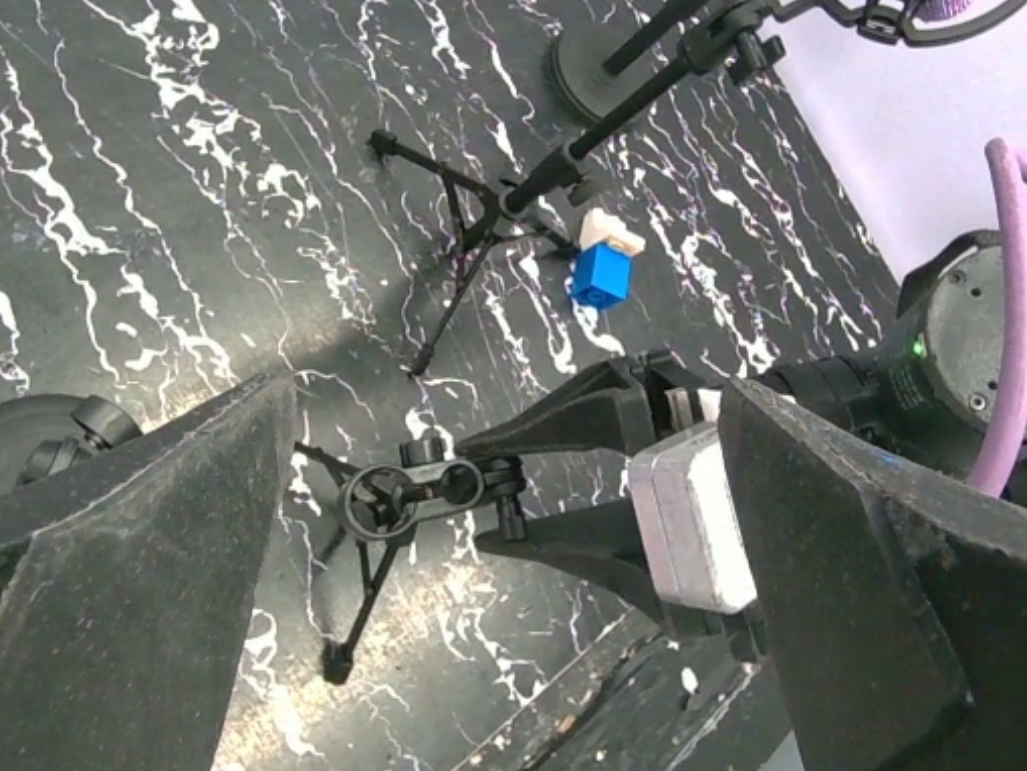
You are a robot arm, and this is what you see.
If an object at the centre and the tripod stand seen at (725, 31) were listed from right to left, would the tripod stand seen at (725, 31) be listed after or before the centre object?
before

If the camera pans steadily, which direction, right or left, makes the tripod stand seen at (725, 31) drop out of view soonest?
left

